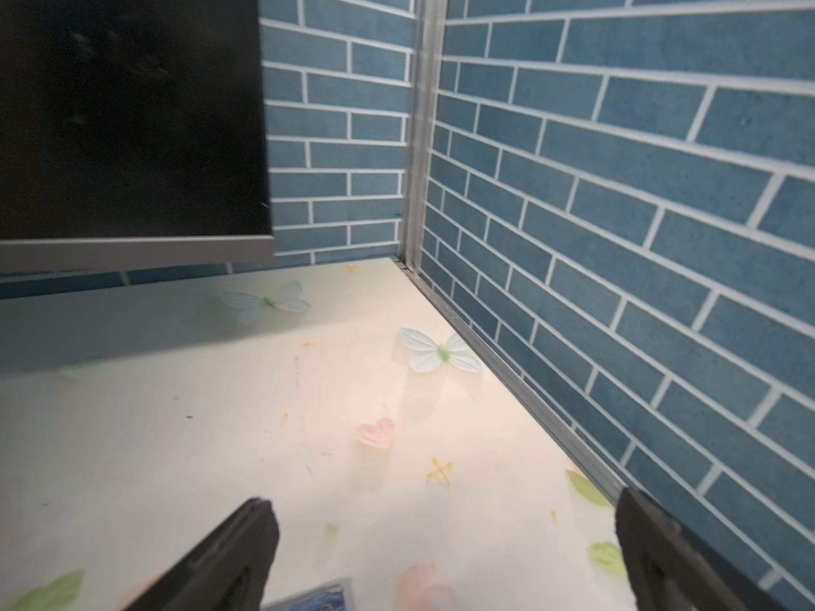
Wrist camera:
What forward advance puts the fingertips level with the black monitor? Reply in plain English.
0.125 m forward.
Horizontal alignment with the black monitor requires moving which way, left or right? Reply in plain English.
The black monitor? left.
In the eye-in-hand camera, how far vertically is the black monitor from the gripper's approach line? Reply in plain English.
Target offset 0.084 m up.
